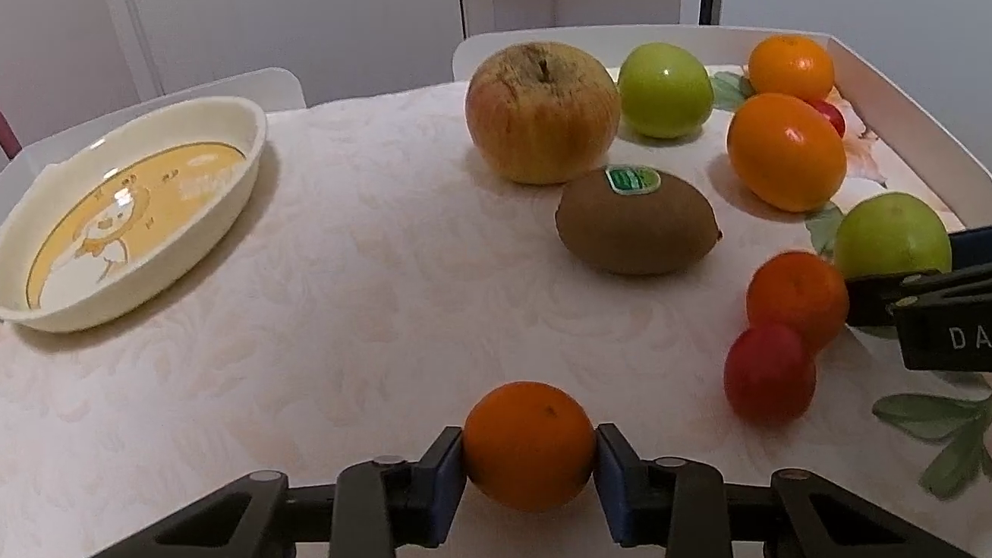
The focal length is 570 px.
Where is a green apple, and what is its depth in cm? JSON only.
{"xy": [891, 234], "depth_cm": 17.8}
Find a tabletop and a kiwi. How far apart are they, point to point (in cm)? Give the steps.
Tabletop: at (328, 272), depth ≈ 23.6 cm
Kiwi: at (637, 221), depth ≈ 20.5 cm
Gap in the image plane ≈ 12.9 cm
Depth gap = 23.6 - 20.5 = 3.1 cm
Total distance = sqrt(gap in the image plane^2 + depth gap^2) = sqrt(12.9^2 + 3.1^2) = 13.3 cm
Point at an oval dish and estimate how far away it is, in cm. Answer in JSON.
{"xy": [132, 211], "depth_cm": 27.6}
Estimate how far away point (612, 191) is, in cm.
20.8
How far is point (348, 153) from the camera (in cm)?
30.3
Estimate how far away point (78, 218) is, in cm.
27.9
